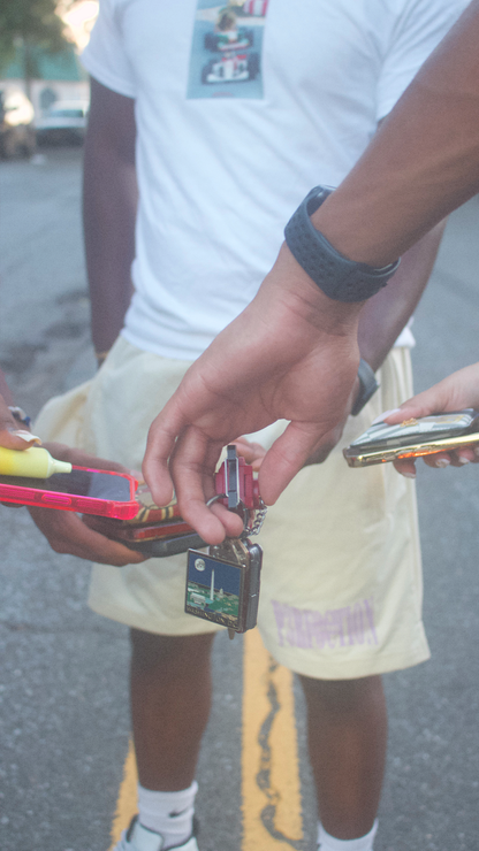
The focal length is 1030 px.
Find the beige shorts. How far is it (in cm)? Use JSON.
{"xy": [301, 535], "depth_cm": 127.5}
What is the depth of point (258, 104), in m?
1.204
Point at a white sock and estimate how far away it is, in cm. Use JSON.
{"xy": [168, 813], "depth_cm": 144.1}
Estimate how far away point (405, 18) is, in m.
1.151
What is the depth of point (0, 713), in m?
1.803
